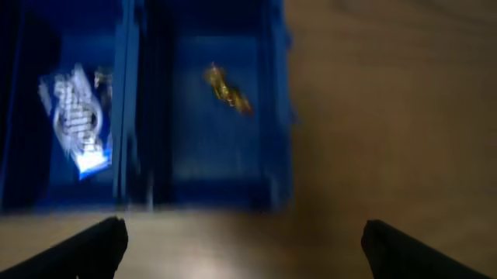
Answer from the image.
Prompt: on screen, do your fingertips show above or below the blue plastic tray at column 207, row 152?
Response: The fingertips appear below the blue plastic tray at column 207, row 152 in the photo.

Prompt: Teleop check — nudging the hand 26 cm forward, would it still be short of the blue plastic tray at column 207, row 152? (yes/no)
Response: No.

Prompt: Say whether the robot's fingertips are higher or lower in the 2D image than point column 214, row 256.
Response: In the 2D image, the robot's fingertips appear higher than point column 214, row 256.

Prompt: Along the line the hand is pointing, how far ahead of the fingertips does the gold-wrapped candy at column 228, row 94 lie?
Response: Roughly 15.1 cm.

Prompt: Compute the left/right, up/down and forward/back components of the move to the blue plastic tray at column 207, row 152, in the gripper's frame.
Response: You'd move 3.7 cm left, 4.1 cm down and 12.1 cm forward.

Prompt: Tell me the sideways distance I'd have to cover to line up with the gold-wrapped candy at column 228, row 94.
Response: Best guess: 2.0 cm left.

